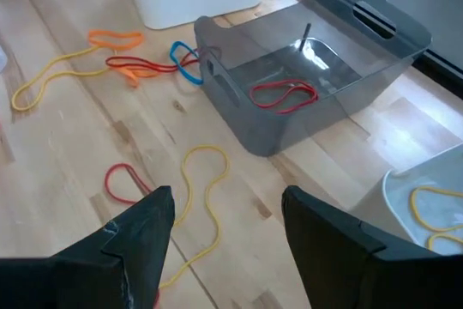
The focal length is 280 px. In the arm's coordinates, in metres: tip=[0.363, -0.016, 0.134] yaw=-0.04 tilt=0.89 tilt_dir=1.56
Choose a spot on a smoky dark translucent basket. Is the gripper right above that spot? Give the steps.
Smoky dark translucent basket: pixel (310, 72)
Spot straight below the gripper: (225, 261)
Error right in the image ≈ 0.110 m
Error up in the image ≈ 0.217 m
Image right, in the arm's axes = (cos(yaw), sin(yaw)) = (cos(-0.04), sin(-0.04)) = (0.999, -0.040)
Image up, in the arm's axes = (-sin(yaw), cos(yaw)) = (0.040, 0.999)
Move = error right · image right + error up · image up = 0.110 · (0.999, -0.040) + 0.217 · (0.040, 0.999) = (0.119, 0.212) m
Target = tip + move = (0.363, -0.016) + (0.119, 0.212) = (0.482, 0.196) m
Distance to move = √(0.119² + 0.212²) = 0.243 m
Lined up (within 0.02 m)? 0.243 ≥ 0.02, so no
